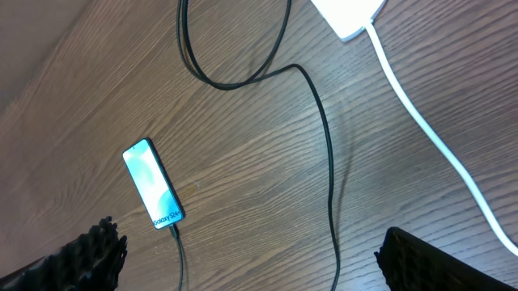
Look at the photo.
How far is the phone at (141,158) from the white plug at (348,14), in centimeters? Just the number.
39.5
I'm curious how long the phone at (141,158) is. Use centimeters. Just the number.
15.8
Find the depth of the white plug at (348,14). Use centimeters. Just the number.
29.4
